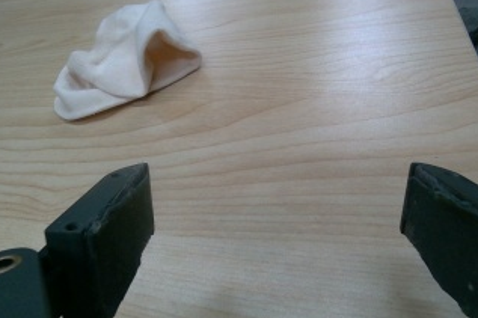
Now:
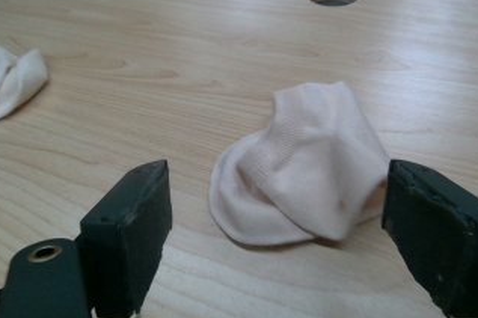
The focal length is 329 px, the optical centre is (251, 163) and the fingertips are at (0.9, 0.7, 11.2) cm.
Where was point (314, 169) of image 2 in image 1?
[126, 56]
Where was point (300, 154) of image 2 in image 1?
[116, 50]
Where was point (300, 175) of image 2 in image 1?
[114, 62]
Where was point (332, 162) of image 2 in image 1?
[137, 47]
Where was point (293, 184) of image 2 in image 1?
[107, 68]
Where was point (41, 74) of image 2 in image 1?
out of view
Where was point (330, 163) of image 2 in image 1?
[136, 49]
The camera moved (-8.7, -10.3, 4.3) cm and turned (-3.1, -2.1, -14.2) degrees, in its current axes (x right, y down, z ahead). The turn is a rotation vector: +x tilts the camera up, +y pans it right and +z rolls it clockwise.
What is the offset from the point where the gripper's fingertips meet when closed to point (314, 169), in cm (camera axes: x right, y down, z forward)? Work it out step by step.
Same point in image 1: (126, 56)
Lens distortion: small
Corrected for the turn = (126, 56) rotated by (3.1, 2.1, 14.2) degrees = (169, 11)
Shift in y = 11 - 169 = -158 px
Pixels from centre = 11 - 163 = -152 px
Depth = (focal length × move down - pixels from centre × move ahead) / shift = (329 × (-10.3) - (-152) × 4.3) / (-158) = (-3388.7 - (-653.6)) / (-158) = -2735.1 / (-158) = 17.3 cm
Right of the camera = (x - centre x) × depth / focal length = (314 - 251) × 17.3 / 329 = 3.3 cm
Down from the camera = (y - centre y) × depth / focal length = (169 - 163) × 17.3 / 329 = 0.3 cm
Offset = (right, down, depth) - fingertips = (3.3, 0.3, 17.3) - (0.9, 0.7, 11.2) = (2.4, -0.4, 6.1) cm
Between the fingers? no
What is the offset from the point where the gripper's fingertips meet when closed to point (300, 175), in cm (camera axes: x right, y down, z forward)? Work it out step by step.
Same point in image 1: (114, 62)
Lens distortion: small
Corrected for the turn = (114, 62) rotated by (3.1, 2.1, 14.2) degrees = (156, 14)
Shift in y = 14 - 175 = -161 px
Pixels from centre = 14 - 163 = -149 px
Depth = (focal length × move down - pixels from centre × move ahead) / shift = (329 × (-10.3) - (-149) × 4.3) / (-161) = (-3388.7 - (-640.7)) / (-161) = -2748 / (-161) = 17.1 cm
Right of the camera = (x - centre x) × depth / focal length = (300 - 251) × 17.1 / 329 = 2.5 cm
Down from the camera = (y - centre y) × depth / focal length = (175 - 163) × 17.1 / 329 = 0.6 cm
Offset = (right, down, depth) - fingertips = (2.5, 0.6, 17.1) - (0.9, 0.7, 11.2) = (1.6, -0.1, 5.9) cm
Between the fingers? no
